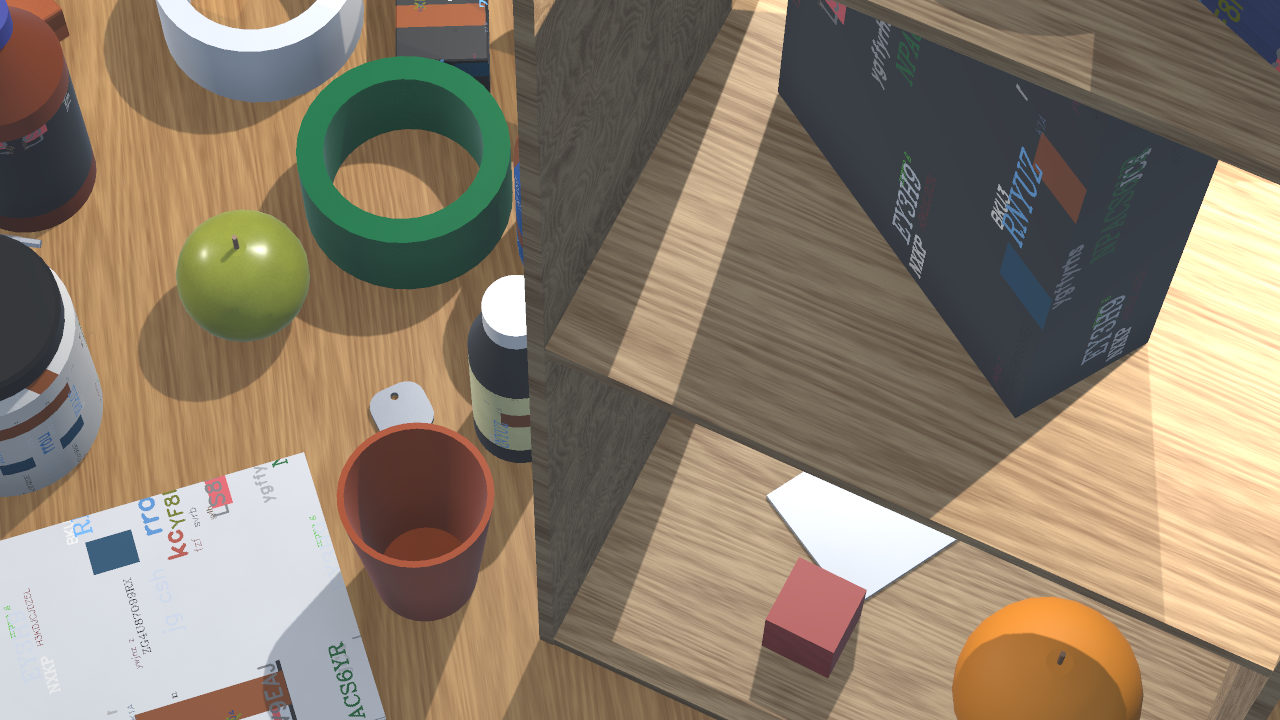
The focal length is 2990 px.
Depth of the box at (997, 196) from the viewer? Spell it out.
thirty-nine inches
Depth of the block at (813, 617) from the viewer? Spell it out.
fifty-two inches
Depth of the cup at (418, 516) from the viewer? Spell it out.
fifty-four inches
